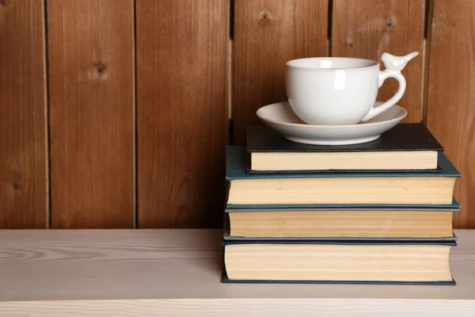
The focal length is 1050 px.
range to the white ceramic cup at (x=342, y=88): 36.9 inches
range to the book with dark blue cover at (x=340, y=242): 37.0 inches
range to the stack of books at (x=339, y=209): 36.5 inches
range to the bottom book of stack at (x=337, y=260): 37.2 inches
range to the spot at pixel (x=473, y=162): 43.6 inches
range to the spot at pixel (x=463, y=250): 40.8 inches
